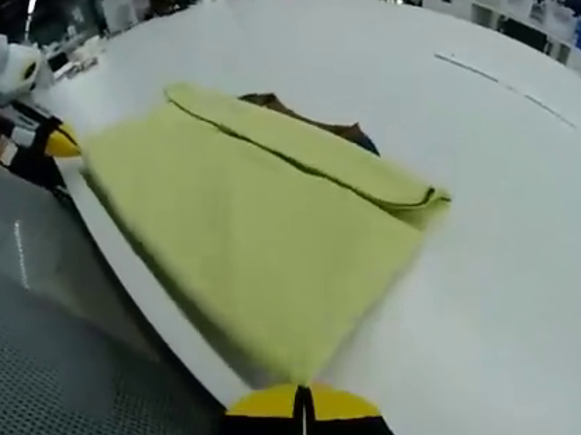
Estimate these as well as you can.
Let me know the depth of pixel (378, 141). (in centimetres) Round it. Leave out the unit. 27
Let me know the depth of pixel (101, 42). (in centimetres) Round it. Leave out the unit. 99
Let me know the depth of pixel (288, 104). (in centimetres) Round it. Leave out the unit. 33
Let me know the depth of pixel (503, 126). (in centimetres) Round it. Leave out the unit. 28
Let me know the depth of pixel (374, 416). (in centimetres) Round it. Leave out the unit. 7
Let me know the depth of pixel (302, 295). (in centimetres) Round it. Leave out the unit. 16
